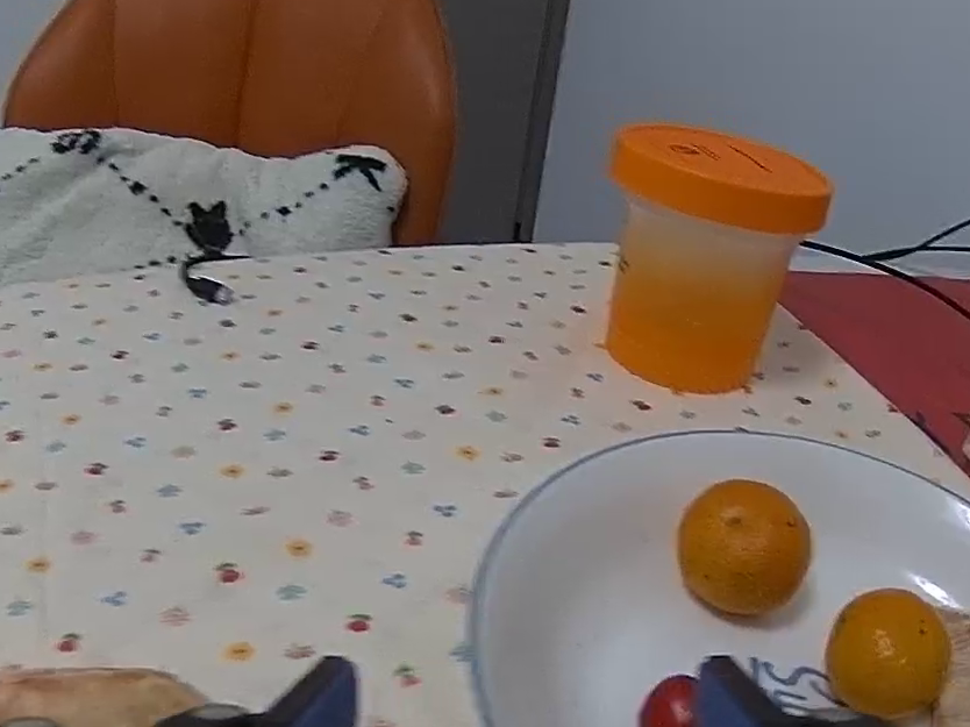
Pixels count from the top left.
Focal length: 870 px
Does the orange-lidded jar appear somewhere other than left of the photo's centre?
yes
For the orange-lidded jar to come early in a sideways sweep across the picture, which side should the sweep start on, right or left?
right
